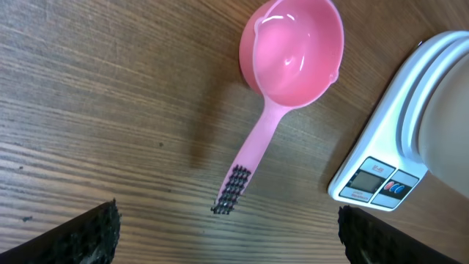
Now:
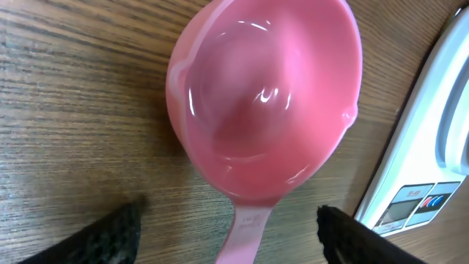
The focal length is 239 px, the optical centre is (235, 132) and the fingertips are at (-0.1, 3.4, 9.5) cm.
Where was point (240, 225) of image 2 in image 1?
[264, 118]
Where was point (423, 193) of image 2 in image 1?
[386, 173]
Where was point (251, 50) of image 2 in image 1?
[284, 32]
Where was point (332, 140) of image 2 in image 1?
[322, 88]
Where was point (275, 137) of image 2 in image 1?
[290, 86]
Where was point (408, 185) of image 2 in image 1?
[373, 157]
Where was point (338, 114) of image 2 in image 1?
[327, 75]
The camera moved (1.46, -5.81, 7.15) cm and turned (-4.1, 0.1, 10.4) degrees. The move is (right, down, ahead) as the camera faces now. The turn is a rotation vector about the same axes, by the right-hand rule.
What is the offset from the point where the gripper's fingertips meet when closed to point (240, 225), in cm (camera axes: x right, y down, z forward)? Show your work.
Match in image 1: (264, 118)
Lens distortion: small
Corrected for the turn = (264, 118) rotated by (4.1, -0.1, -10.4) degrees = (259, 96)
Shift in y = 96 - 225 = -129 px
Pixels from centre = 96 - 132 = -36 px
Depth = (focal length * move down - pixels from centre * move ahead) / shift = (239 * (-5.81) - (-36) * 7.15) / (-129) = (-1388.59 - (-257.4)) / (-129) = -1131.19 / (-129) = 8.8 cm
Right of the camera = (x - centre x) * depth / focal length = (240 - 235) * 8.8 / 239 = 0.2 cm
Down from the camera = (y - centre y) * depth / focal length = (225 - 132) * 8.8 / 239 = 3.4 cm
Offset = (right, down, depth) - fingertips = (0.2, 3.4, 8.8) - (-0.1, 3.4, 9.5) = (0.3, 0.0, -0.7) cm
Between the fingers? yes
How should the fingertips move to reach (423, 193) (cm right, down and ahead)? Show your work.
Match in image 1: (386, 173)
Lens distortion: small
Corrected for the turn = (386, 173) rotated by (4.1, -0.1, -10.4) degrees = (388, 128)
Shift in y = 128 - 193 = -65 px
Pixels from centre = 128 - 132 = -4 px
Depth = (focal length * move down - pixels from centre * move ahead) / shift = (239 * (-5.81) - (-4) * 7.15) / (-65) = (-1388.59 - (-28.6)) / (-65) = -1359.99 / (-65) = 20.9 cm
Right of the camera ≈ 16.7 cm
Down from the camera ≈ 5.4 cm
Offset = (right, down, depth) - fingertips = (16.7, 5.4, 20.9) - (-0.1, 3.4, 9.5) = (16.8, 2.0, 11.4) cm
Between the fingers? no
